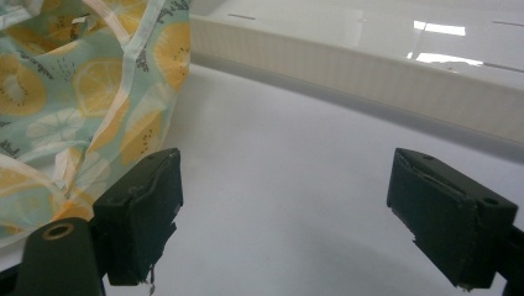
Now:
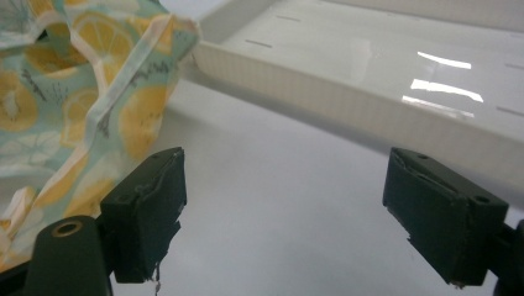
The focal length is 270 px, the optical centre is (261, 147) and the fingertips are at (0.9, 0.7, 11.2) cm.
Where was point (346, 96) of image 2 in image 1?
[343, 61]
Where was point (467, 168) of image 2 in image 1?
[470, 127]
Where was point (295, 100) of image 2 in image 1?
[288, 70]
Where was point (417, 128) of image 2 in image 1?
[417, 89]
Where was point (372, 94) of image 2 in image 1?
[367, 54]
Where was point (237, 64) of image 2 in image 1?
[226, 36]
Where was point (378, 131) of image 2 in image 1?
[376, 96]
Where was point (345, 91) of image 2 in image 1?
[341, 56]
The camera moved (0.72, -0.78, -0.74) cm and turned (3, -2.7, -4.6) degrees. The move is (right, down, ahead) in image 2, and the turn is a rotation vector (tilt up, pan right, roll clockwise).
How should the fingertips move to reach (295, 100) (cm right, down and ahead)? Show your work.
Match in image 1: (288, 70)
Lens distortion: small
Without the rotation = (288, 70) rotated by (-3, 2.7, 4.6) degrees = (306, 88)
Disparity in y = 88 - 100 = -12 px
Pixels from centre = 88 - 147 = -59 px
Depth = (focal length * move down - pixels from centre * move ahead) / disparity = (270 * (-0.78) - (-59) * (-0.74)) / (-12) = (-210.6 - 43.66) / (-12) = -254.26 / (-12) = 21.2 cm
Right of the camera = (x - centre x) * depth / focal length = (295 - 261) * 21.2 / 270 = 2.7 cm
Down from the camera = (y - centre y) * depth / focal length = (100 - 147) * 21.2 / 270 = -3.7 cm
From the fingertips = (right, down, depth) - fingertips = (2.7, -3.7, 21.2) - (0.9, 0.7, 11.2) = (1.8, -4.4, 10.0) cm
Is that point where the fingertips would close? no
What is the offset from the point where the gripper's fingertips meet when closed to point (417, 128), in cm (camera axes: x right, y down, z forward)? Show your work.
Match in image 1: (417, 89)
Lens distortion: small
Without the rotation = (417, 89) rotated by (-3, 2.7, 4.6) degrees = (437, 116)
Disparity in x = 437 - 417 = 20 px
Pixels from centre = 437 - 261 = 176 px
Depth = (focal length * move right - pixels from centre * move ahead) / disparity = (270 * 0.72 - 176 * (-0.74)) / 20 = (194.4 - (-130.24)) / 20 = 324.64 / 20 = 16.2 cm
Right of the camera = (x - centre x) * depth / focal length = (417 - 261) * 16.2 / 270 = 9.4 cm
Down from the camera = (y - centre y) * depth / focal length = (128 - 147) * 16.2 / 270 = -1.1 cm
From the fingertips = (right, down, depth) - fingertips = (9.4, -1.1, 16.2) - (0.9, 0.7, 11.2) = (8.5, -1.8, 5.0) cm
Is that point where the fingertips would close? no
